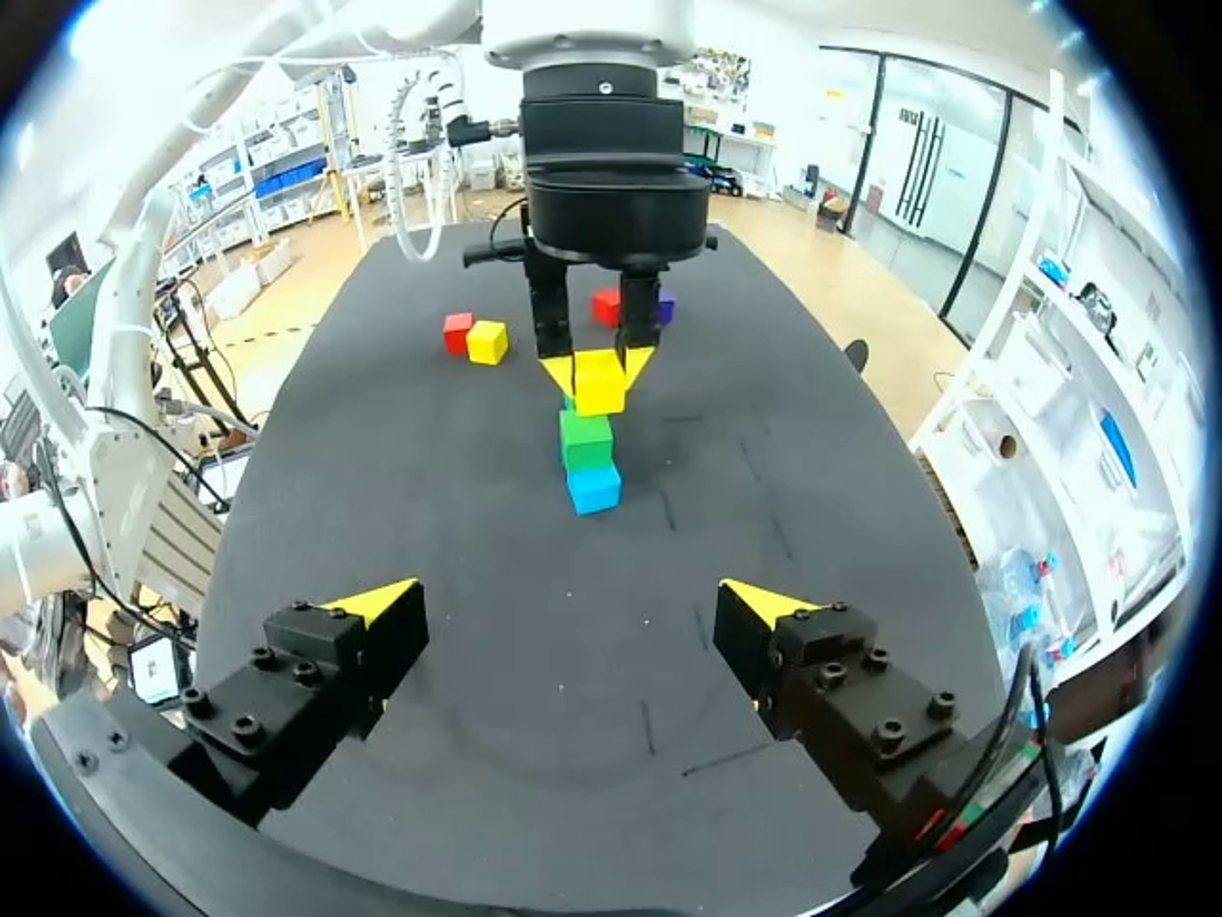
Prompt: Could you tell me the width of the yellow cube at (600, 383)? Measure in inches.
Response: 1.2 inches.

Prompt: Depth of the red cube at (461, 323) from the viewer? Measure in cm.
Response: 37.9 centimeters.

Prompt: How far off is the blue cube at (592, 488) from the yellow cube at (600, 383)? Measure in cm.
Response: 6.8 centimeters.

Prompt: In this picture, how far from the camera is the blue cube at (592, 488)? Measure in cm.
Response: 26.3 centimeters.

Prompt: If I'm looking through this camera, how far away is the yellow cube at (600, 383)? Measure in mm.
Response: 247 millimeters.

